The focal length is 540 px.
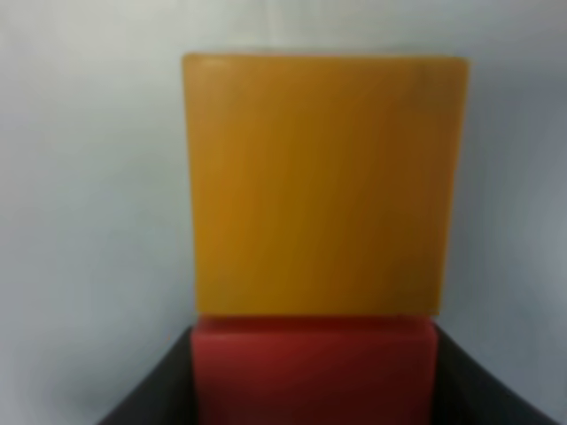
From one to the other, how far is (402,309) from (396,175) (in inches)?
0.92

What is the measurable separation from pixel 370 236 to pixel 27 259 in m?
0.084

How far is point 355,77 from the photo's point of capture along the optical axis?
0.079 m

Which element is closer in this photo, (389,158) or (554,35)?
(389,158)

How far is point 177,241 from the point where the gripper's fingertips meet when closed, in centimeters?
3.7

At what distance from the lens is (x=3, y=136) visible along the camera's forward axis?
119 millimetres

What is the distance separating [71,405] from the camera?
8.6 centimetres

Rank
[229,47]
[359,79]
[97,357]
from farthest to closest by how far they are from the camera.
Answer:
1. [97,357]
2. [229,47]
3. [359,79]

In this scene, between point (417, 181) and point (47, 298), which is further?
point (47, 298)

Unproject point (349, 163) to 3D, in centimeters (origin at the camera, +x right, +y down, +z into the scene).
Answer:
(1.0, -0.8, 8.3)

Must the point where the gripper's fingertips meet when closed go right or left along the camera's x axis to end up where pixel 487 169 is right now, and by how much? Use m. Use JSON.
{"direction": "right", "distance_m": 0.044}

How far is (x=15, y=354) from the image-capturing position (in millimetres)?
134

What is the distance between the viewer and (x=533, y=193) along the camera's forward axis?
0.127 meters

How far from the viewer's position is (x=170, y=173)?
4.81 inches

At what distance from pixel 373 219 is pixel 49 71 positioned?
0.077m

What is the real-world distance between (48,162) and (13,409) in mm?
66

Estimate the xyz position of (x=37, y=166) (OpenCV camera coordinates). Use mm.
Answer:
(-55, -10, 121)

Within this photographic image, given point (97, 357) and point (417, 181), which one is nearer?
point (417, 181)

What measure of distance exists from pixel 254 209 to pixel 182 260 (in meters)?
0.049

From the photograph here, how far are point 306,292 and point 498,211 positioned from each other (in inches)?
2.43

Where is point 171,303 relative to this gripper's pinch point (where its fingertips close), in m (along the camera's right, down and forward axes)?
(-0.030, -0.008, 0.011)

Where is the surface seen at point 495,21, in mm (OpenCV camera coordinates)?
(44, -40, 115)

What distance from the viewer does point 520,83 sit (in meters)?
0.119

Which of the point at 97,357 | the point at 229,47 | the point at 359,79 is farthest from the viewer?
the point at 97,357

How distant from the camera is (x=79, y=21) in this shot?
112 millimetres

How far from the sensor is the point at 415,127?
0.082 meters
